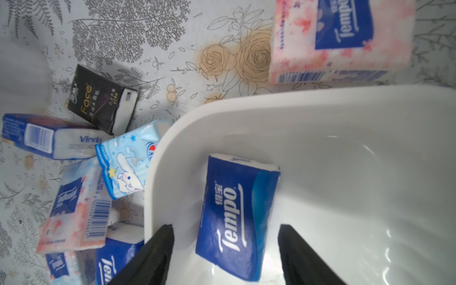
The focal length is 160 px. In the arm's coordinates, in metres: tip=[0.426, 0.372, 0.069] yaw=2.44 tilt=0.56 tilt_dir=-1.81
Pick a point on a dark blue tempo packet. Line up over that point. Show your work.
Dark blue tempo packet: pixel (241, 181)
Spot straight below the gripper: (231, 223)
Error right in the picture ≈ 0.006 m
Error up in the picture ≈ 0.027 m
Picture right, in the arm's axes = (cos(yaw), sin(yaw)) = (cos(2.44), sin(2.44)) = (-0.764, 0.645)
Picture up, in the arm's axes = (-sin(yaw), cos(yaw)) = (-0.645, -0.764)
Move = error right × picture right + error up × picture up = 0.006 × (-0.764, 0.645) + 0.027 × (-0.645, -0.764) = (-0.022, -0.017) m
Goal = tip + move = (0.426, 0.372) + (-0.022, -0.017) = (0.404, 0.355) m
Distance to move = √((-0.022)² + (-0.017)²) = 0.028 m
Lined up before the move (within 0.02 m)? 0.028 ≥ 0.02, so no
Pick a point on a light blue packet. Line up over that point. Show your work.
Light blue packet: pixel (124, 153)
Spot straight below the gripper: (231, 223)
Error right in the picture ≈ -0.096 m
Error up in the picture ≈ 0.042 m
Picture right, in the arm's axes = (cos(yaw), sin(yaw)) = (cos(2.44), sin(2.44)) = (-0.764, 0.645)
Picture up, in the arm's axes = (-sin(yaw), cos(yaw)) = (-0.645, -0.764)
Move = error right × picture right + error up × picture up = -0.096 × (-0.764, 0.645) + 0.042 × (-0.645, -0.764) = (0.046, -0.094) m
Goal = tip + move = (0.426, 0.372) + (0.046, -0.094) = (0.472, 0.278) m
Distance to move = √(0.046² + (-0.094)²) = 0.105 m
Lined up before the move (within 0.02 m)? 0.105 ≥ 0.02, so no
